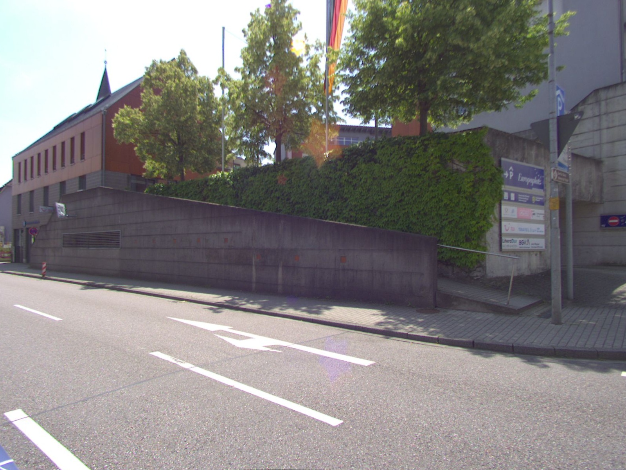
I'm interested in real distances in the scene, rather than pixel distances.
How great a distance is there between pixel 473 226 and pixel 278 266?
5162 millimetres

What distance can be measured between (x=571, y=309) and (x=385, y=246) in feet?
12.9

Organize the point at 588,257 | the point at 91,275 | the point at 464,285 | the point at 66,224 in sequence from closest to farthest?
1. the point at 464,285
2. the point at 588,257
3. the point at 91,275
4. the point at 66,224

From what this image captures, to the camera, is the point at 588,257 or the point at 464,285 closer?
the point at 464,285

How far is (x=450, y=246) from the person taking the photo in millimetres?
10239

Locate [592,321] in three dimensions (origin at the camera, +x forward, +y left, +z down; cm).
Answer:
(721, -485, 146)

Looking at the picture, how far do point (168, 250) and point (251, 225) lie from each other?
4.65m

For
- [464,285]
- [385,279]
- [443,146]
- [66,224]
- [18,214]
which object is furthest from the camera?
[18,214]

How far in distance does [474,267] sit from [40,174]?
3349 cm

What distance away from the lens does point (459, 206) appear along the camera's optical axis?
1016 cm

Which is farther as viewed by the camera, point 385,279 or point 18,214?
point 18,214

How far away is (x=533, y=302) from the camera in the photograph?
8582 millimetres

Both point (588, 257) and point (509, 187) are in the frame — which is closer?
point (509, 187)

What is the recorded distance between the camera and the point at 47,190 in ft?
96.0

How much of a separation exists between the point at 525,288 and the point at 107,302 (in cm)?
1100

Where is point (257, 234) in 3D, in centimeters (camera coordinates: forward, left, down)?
(1160, 166, -2)

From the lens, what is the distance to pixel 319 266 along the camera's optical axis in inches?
402

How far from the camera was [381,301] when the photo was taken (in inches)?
357

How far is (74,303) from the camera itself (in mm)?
10157

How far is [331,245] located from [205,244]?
5233mm

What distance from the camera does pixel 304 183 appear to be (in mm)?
13633

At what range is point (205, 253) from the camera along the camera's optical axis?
43.1 feet

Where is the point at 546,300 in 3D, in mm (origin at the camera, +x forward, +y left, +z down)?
(9286, -5264, 1435)
